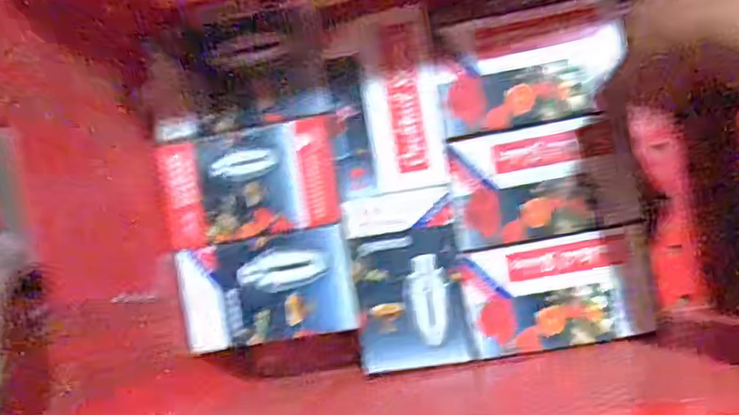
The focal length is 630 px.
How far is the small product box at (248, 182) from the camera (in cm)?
50.6
